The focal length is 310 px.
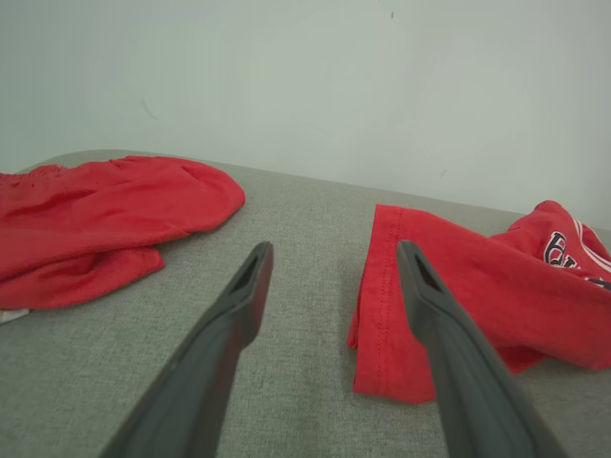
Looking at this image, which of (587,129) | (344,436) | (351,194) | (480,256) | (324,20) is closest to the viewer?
(344,436)

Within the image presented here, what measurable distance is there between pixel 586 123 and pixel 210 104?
70.9cm

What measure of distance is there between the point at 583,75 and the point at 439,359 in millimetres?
708

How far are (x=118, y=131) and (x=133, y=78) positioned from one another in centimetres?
10.2

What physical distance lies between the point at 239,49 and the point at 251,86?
57 millimetres

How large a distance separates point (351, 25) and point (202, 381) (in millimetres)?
569

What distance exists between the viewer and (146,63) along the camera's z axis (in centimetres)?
52.9

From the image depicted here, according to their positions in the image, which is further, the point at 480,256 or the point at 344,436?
the point at 480,256

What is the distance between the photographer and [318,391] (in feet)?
0.550

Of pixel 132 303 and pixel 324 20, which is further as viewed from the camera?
pixel 324 20

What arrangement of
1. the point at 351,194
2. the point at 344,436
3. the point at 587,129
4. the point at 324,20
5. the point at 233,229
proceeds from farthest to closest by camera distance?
the point at 587,129 > the point at 324,20 > the point at 351,194 > the point at 233,229 > the point at 344,436

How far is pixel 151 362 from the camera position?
6.73 inches

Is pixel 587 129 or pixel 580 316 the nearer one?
pixel 580 316

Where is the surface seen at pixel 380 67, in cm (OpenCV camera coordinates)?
(12.8, -27.7, 51.7)

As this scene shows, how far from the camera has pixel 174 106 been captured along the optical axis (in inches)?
22.01

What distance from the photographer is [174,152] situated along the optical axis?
59.7 centimetres

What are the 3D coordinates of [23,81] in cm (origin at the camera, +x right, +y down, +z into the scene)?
(-48.8, -25.7, 54.5)

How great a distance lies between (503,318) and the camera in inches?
6.97

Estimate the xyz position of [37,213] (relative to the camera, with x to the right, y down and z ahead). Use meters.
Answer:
(-0.215, -0.012, 0.253)

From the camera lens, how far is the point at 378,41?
0.499 meters

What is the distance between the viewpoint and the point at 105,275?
203mm

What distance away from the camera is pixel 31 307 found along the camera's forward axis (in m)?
0.176

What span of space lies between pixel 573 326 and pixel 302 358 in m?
0.170
